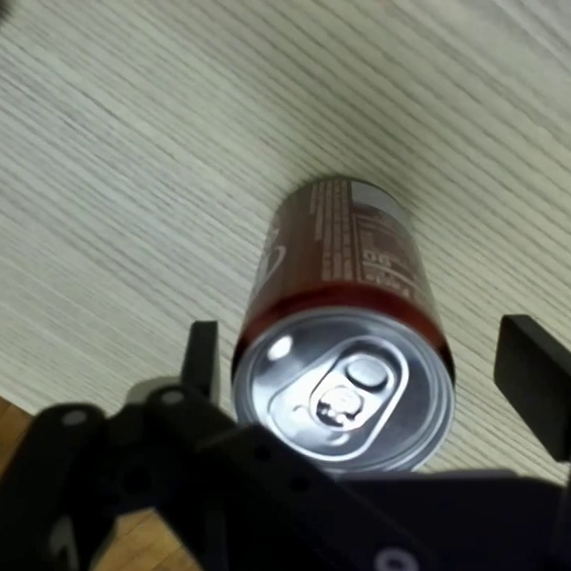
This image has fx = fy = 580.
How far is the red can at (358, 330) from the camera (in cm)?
14.5
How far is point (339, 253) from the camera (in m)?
0.154
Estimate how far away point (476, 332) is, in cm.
24.5
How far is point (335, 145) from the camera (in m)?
0.218
